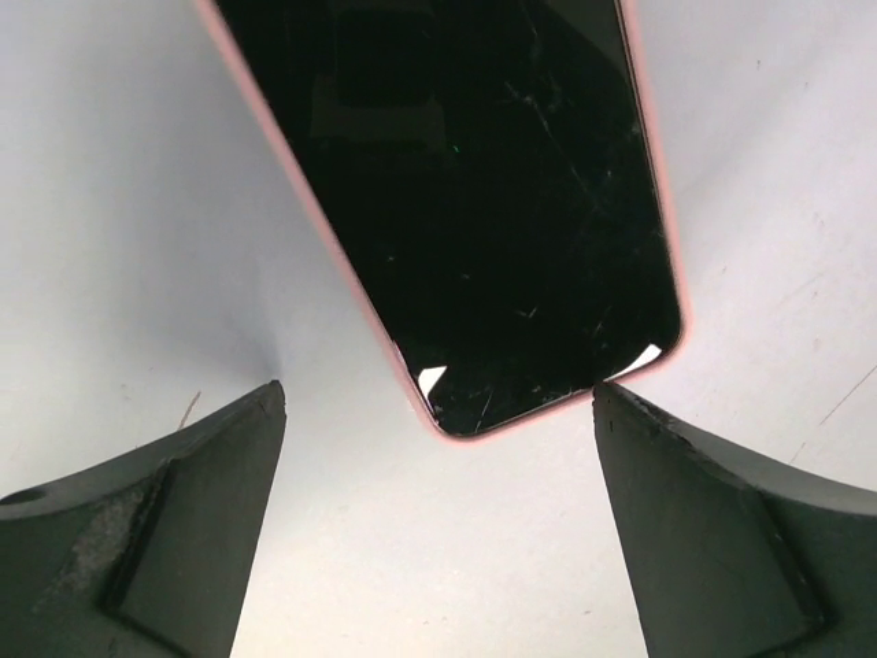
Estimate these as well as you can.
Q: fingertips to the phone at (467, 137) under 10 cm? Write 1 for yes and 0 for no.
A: 1
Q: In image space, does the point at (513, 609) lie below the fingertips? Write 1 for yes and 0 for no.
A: 1
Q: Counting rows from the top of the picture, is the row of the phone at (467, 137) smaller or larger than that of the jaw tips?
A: smaller
